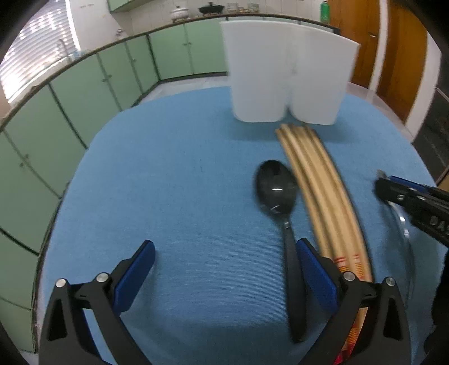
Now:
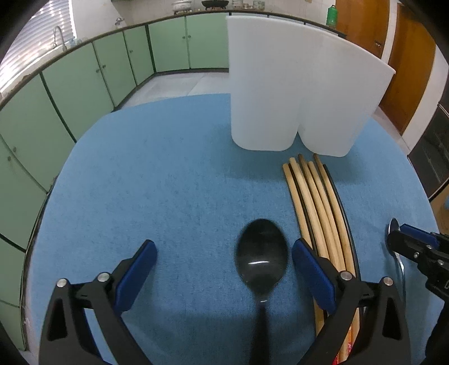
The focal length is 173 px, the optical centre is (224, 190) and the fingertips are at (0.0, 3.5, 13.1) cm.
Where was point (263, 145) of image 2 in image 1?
[259, 117]
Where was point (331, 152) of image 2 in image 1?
[319, 121]
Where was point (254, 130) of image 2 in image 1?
[252, 103]
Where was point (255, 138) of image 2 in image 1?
[253, 112]
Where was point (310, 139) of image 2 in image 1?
[298, 110]
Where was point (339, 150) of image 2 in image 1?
[325, 117]
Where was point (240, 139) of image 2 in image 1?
[241, 114]
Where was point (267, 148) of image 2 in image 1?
[263, 120]
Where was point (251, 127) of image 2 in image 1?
[250, 100]
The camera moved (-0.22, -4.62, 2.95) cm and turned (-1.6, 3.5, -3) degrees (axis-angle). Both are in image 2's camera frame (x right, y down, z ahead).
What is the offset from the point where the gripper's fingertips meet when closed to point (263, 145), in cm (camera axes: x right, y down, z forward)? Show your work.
Match in image 1: (259, 117)
Lens distortion: too large to triangulate
Estimated depth ≈ 15.4 cm
Right of the camera ≈ 3.6 cm
Down from the camera ≈ -4.2 cm
From the fingertips = (right, down, depth) - fingertips = (3.6, -4.2, 15.4) - (0.0, 3.5, 13.1) = (3.6, -7.7, 2.3) cm
Between the fingers? no
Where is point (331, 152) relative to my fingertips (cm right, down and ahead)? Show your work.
Match in image 1: (319, 121)
Lens distortion: too large to triangulate
Estimated depth ≈ 15.3 cm
Right of the camera ≈ 11.2 cm
Down from the camera ≈ -4.0 cm
From the fingertips = (right, down, depth) - fingertips = (11.2, -4.0, 15.3) - (0.0, 3.5, 13.1) = (11.2, -7.5, 2.2) cm
Between the fingers? no
